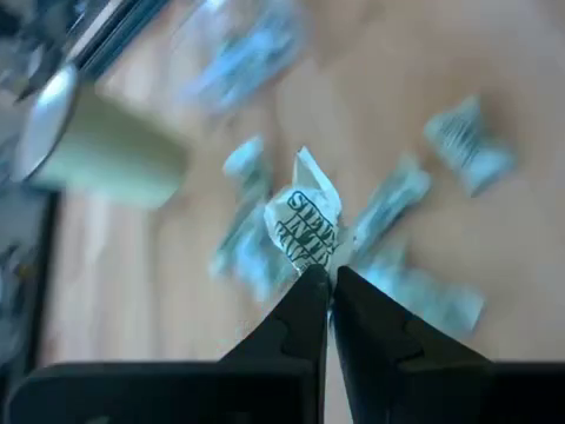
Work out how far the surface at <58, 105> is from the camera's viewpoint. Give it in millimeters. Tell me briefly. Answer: The surface at <58, 105> sits 310 mm from the camera.
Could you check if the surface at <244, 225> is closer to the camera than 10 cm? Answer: no
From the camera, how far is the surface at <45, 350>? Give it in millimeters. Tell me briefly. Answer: The surface at <45, 350> is at a depth of 459 mm.
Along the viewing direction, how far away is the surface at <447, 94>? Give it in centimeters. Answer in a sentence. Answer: Along the camera's viewing axis, the surface at <447, 94> is 22.2 cm out.
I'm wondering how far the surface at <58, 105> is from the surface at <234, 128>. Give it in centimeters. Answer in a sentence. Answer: A straight line from the surface at <234, 128> to the surface at <58, 105> would be 14.2 cm long.
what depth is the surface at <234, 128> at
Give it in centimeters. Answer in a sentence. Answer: The surface at <234, 128> appears at a camera distance of 34.7 cm.
